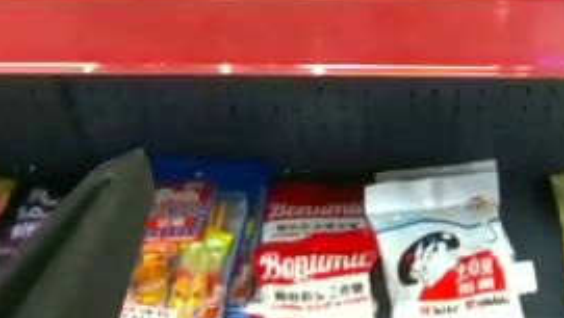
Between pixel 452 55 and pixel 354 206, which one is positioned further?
pixel 354 206

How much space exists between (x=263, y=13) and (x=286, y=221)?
0.443m

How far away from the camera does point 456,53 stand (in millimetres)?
317

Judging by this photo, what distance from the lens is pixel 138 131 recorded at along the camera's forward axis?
0.807 meters

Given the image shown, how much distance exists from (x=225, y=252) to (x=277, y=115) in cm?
16.5

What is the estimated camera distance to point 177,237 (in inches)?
28.48

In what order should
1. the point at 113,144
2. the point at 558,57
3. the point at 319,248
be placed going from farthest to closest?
the point at 113,144 > the point at 319,248 > the point at 558,57

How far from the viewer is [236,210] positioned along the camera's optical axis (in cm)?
74.8

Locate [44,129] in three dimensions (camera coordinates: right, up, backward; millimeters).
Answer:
(-270, 31, -827)

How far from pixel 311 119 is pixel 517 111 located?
226mm

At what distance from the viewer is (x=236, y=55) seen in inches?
12.99

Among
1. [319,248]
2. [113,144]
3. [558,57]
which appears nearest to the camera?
[558,57]

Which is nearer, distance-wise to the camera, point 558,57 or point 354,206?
point 558,57

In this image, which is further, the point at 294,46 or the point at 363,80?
the point at 363,80

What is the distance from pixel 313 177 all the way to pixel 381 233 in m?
0.159

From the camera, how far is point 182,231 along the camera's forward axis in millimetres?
729

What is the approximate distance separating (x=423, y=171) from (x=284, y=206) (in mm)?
163

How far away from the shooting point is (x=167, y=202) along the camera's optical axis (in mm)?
756

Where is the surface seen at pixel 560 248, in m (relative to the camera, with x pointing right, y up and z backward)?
(0.298, -0.096, -0.700)

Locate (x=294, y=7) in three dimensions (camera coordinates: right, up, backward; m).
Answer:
(0.007, 0.069, -0.321)

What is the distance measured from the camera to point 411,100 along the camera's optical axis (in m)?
0.734

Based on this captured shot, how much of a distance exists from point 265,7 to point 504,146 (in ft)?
1.675

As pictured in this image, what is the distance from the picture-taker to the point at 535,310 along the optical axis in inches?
25.56
